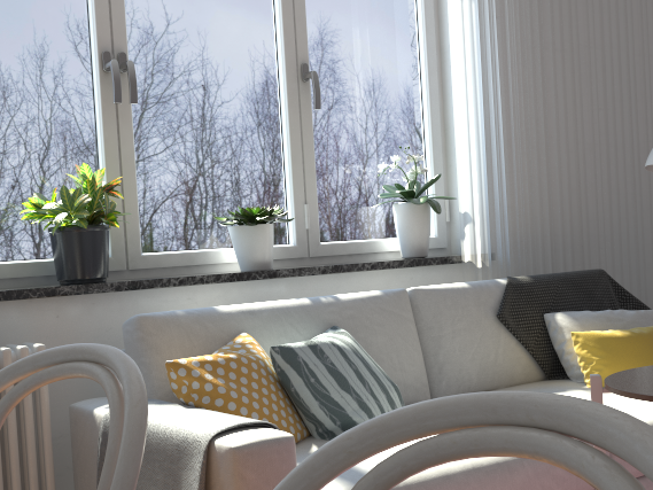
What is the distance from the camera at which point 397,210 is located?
4.06m

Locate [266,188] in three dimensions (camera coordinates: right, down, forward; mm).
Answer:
(-227, -213, 3876)

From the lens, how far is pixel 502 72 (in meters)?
4.17

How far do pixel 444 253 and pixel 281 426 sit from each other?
1.79 metres

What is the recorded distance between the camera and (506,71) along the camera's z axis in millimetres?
4167

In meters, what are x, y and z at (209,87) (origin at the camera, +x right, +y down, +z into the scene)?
(-0.43, -0.58, 3.75)

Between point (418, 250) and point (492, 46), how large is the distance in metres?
0.88

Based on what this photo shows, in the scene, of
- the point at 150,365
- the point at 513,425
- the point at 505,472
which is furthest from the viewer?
the point at 150,365

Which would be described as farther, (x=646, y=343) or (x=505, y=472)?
(x=646, y=343)

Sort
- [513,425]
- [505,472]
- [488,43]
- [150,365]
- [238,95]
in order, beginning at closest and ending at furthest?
[513,425] < [505,472] < [150,365] < [238,95] < [488,43]

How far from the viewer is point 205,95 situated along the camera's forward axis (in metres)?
3.74

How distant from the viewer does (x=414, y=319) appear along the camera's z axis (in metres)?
3.55

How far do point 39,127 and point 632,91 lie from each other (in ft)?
8.78

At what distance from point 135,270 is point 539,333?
4.87 ft

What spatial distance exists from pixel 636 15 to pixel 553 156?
2.85 ft

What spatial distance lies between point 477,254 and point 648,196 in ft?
3.64

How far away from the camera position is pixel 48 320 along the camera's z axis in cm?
310

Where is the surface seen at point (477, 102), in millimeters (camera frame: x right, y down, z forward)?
(600, -564, 4065)

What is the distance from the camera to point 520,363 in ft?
12.1

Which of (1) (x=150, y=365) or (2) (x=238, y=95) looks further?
(2) (x=238, y=95)

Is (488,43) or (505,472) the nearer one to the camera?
(505,472)

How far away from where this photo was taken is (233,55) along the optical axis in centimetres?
381

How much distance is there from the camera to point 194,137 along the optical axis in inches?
146
